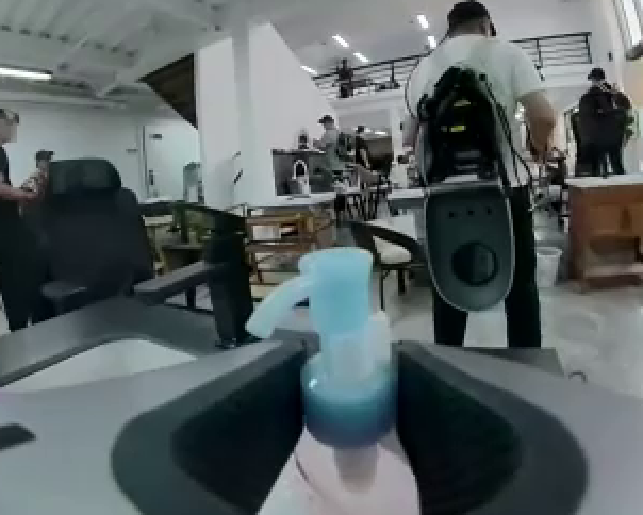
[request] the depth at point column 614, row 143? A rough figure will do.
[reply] 1.8 meters
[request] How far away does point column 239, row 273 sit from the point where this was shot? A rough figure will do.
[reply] 0.4 meters
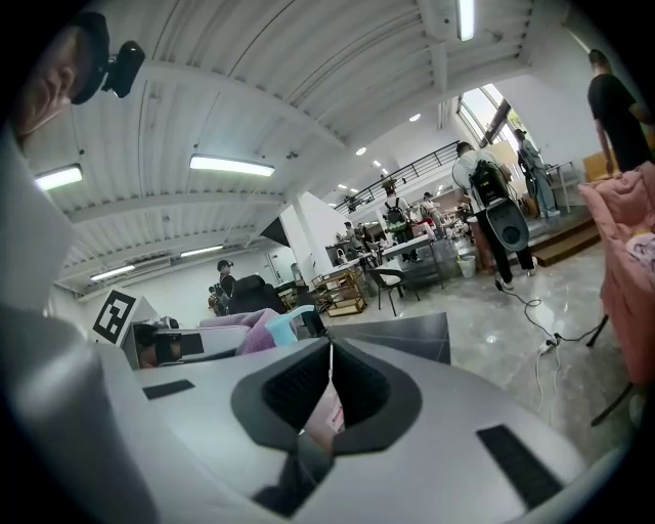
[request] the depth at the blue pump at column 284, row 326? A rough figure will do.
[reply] 0.1 meters
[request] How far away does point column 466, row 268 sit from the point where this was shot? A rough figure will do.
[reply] 1.7 meters
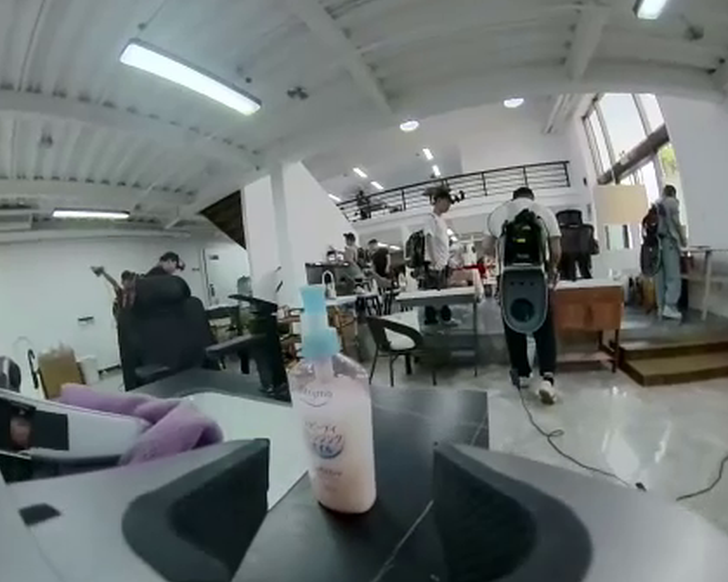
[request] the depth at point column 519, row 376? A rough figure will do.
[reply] 1.8 meters
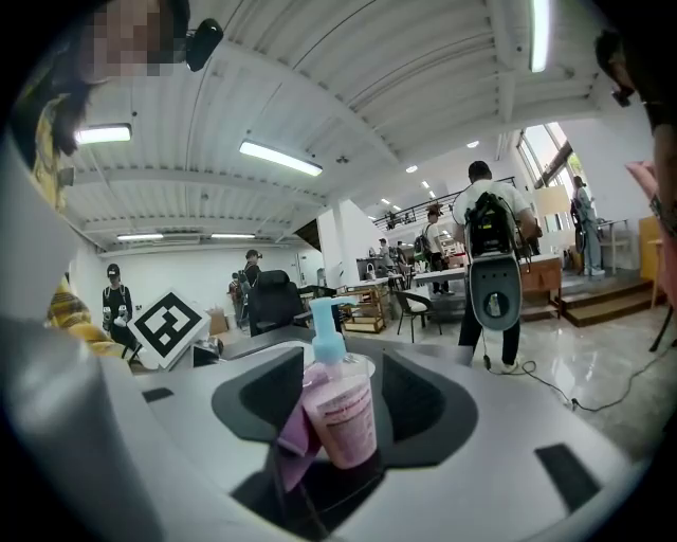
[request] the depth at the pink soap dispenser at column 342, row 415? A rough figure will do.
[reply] 0.1 meters
